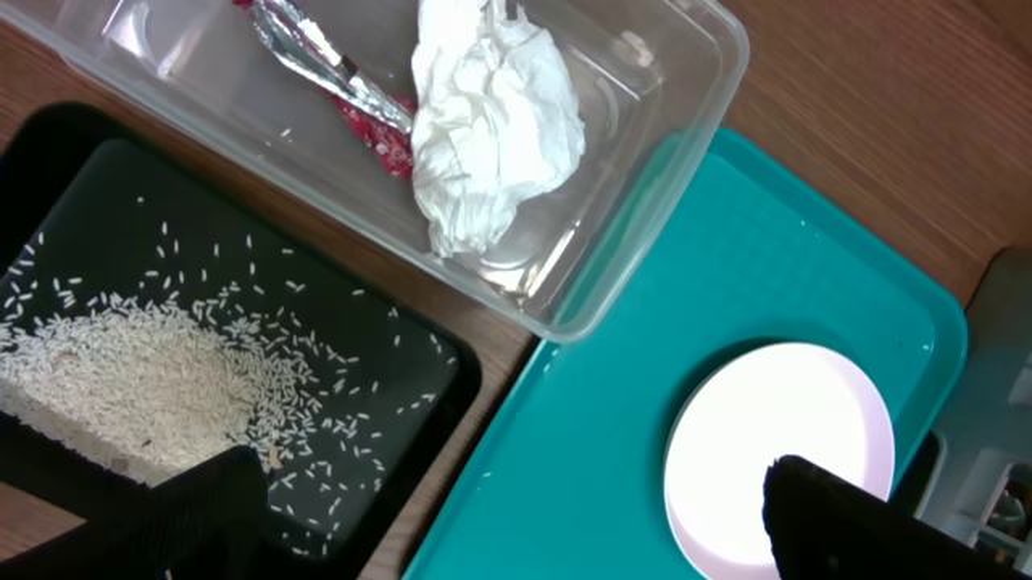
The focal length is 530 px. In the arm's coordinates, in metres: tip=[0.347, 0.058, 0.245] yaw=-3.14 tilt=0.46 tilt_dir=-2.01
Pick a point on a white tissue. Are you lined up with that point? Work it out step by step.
White tissue: pixel (500, 128)
Spot straight below the gripper: (437, 325)
Offset right in the picture: about 0.032 m
Offset up in the picture: about 0.116 m
Picture right, in the arm's axes = (cos(yaw), sin(yaw)) = (cos(-3.14), sin(-3.14)) = (-1.000, -0.002)
Picture up, in the arm's axes = (-sin(yaw), cos(yaw)) = (0.002, -1.000)
Move = offset right * picture right + offset up * picture up = 0.032 * (-1.000, -0.002) + 0.116 * (0.002, -1.000) = (-0.032, -0.116) m
Target = tip + move = (0.347, 0.058) + (-0.032, -0.116) = (0.315, -0.058) m
Length of the move = sqrt((-0.032)^2 + (-0.116)^2) = 0.120 m
Lined up (within 0.02 m)? 0.120 >= 0.02, so no
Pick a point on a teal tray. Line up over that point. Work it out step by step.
Teal tray: pixel (765, 271)
Spot straight below the gripper: (437, 325)
Offset right in the picture: about 0.239 m
Offset up in the picture: about 0.037 m
Picture right, in the arm's axes = (cos(yaw), sin(yaw)) = (cos(-3.14), sin(-3.14)) = (-1.000, -0.002)
Picture up, in the arm's axes = (-sin(yaw), cos(yaw)) = (0.002, -1.000)
Move = offset right * picture right + offset up * picture up = 0.239 * (-1.000, -0.002) + 0.037 * (0.002, -1.000) = (-0.239, -0.037) m
Target = tip + move = (0.347, 0.058) + (-0.239, -0.037) = (0.108, 0.021) m
Length of the move = sqrt((-0.239)^2 + (-0.037)^2) = 0.242 m
Already lined up (within 0.02 m)? 0.242 >= 0.02, so no
